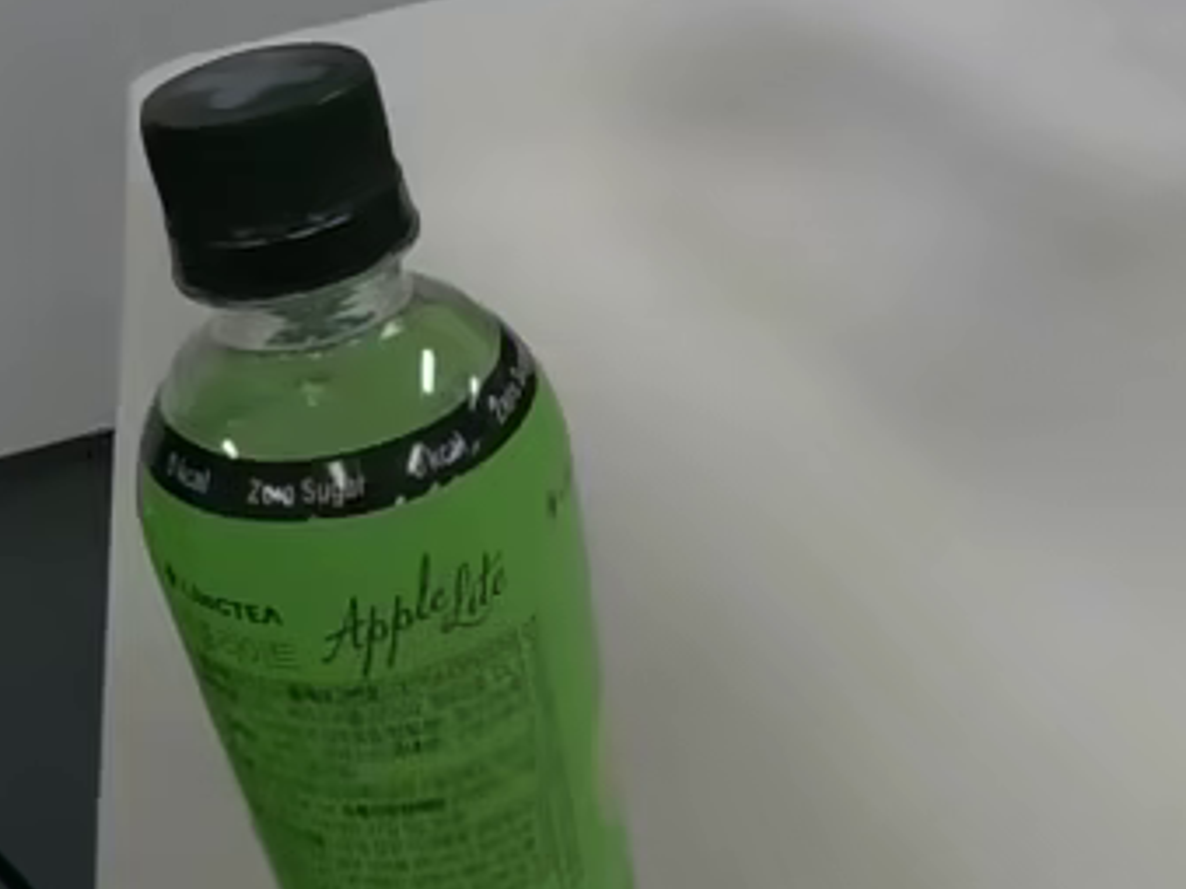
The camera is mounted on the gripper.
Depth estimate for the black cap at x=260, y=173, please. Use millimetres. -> about 158 mm
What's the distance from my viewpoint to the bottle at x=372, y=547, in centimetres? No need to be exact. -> about 17 cm
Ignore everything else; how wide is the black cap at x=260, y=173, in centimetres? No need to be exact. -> about 3 cm
